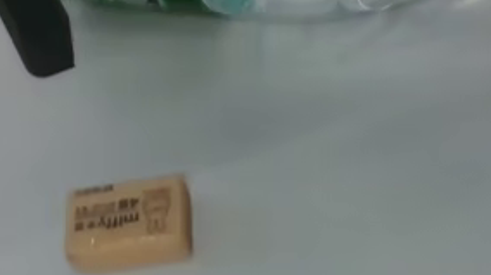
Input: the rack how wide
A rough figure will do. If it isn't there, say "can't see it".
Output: can't see it
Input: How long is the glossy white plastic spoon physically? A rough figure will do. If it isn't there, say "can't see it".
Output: can't see it
